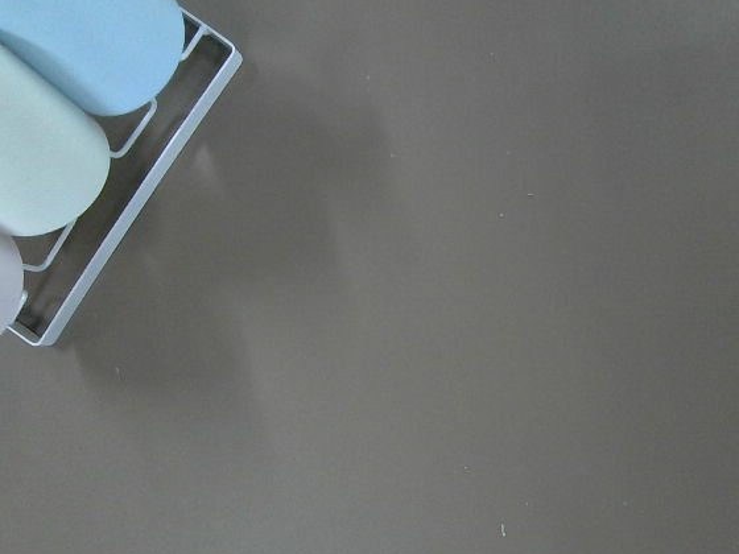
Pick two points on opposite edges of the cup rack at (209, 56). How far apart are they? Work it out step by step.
Actual size ~ 23.6 cm
Edge pixels: (12, 330), (212, 29)
Apparent size = sqrt((212 - 12)**2 + (330 - 29)**2) = 361 px
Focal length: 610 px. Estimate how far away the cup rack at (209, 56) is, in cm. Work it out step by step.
Depth = focal length * actual size / apparent size = 610 * 23.6 / 361 = 39.9 cm
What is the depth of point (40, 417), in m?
0.402
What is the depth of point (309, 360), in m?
0.392
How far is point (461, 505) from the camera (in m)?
0.382
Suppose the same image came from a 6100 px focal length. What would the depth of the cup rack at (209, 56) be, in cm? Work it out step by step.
Depth = focal length * actual size / apparent size = 6100 * 23.6 / 361 = 398.8 cm
